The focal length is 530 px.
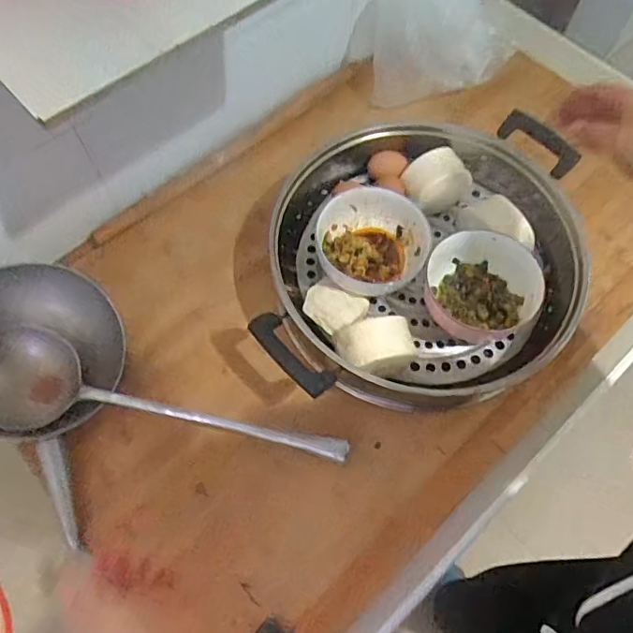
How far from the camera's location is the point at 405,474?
607 mm

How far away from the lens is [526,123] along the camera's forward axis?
69.0 cm

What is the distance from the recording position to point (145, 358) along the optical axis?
65.0 centimetres

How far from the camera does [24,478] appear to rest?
0.58 meters

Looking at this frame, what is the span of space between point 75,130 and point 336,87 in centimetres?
39.8

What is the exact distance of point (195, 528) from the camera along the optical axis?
57.3cm

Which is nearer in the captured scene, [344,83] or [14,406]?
[14,406]

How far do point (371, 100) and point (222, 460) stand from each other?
1.968ft

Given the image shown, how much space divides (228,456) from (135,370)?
157 millimetres

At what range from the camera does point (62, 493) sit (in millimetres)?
571

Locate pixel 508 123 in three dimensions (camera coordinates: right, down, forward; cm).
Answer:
(25.2, -25.3, 69.0)

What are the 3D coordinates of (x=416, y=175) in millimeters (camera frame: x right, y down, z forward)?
(134, -189, 708)

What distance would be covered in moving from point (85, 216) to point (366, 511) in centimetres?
51.5

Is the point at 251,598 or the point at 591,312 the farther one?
the point at 591,312

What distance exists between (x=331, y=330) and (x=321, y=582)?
271 millimetres

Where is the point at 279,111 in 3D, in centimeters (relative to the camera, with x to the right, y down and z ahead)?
(-5.5, -30.2, 77.9)

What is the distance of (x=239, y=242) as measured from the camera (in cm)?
72.1

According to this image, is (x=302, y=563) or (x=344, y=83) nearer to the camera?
(x=302, y=563)

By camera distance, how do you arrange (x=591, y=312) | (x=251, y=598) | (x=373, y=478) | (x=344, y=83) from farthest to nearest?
(x=344, y=83), (x=591, y=312), (x=373, y=478), (x=251, y=598)

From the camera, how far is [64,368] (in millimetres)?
616

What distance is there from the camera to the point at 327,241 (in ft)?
2.20

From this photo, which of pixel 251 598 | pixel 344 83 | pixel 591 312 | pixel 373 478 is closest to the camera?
pixel 251 598

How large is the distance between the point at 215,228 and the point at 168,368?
20.7 cm
